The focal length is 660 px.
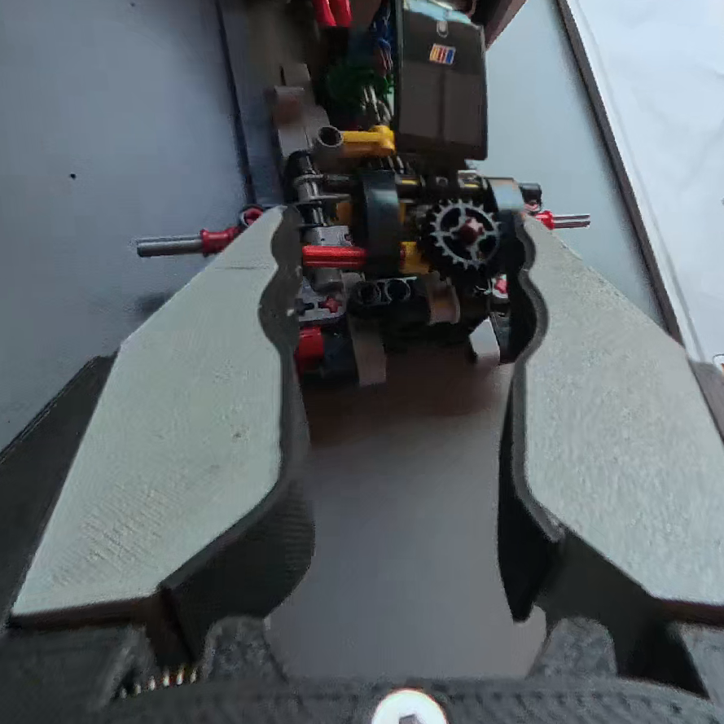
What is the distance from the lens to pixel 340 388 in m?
0.18

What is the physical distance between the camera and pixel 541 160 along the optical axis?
22.6 cm

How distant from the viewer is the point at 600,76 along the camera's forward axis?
24.2 cm

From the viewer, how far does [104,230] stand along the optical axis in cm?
18.1

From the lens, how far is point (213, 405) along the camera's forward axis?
3.46 inches

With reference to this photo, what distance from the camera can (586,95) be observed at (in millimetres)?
244

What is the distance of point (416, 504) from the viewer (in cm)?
17.7

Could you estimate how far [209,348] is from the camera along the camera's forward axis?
0.317 ft

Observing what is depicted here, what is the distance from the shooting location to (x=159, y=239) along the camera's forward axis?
0.550 feet
